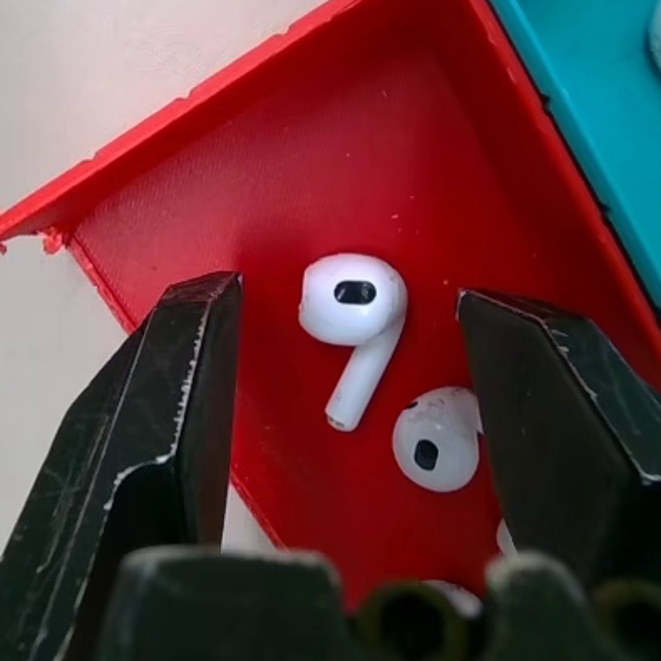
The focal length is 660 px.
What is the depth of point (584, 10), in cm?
10.2
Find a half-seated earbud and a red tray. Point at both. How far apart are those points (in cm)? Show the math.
Half-seated earbud: at (435, 434), depth ≈ 10.8 cm
Red tray: at (387, 133), depth ≈ 10.9 cm
Difference across the image ≈ 5.0 cm
Depth difference = 10.9 - 10.8 = 0.1 cm
Distance = √(difference across the image² + depth difference²) = √(5.0² + 0.1²) = 5.0 cm
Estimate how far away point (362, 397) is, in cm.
10.8
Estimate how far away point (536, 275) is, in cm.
10.8
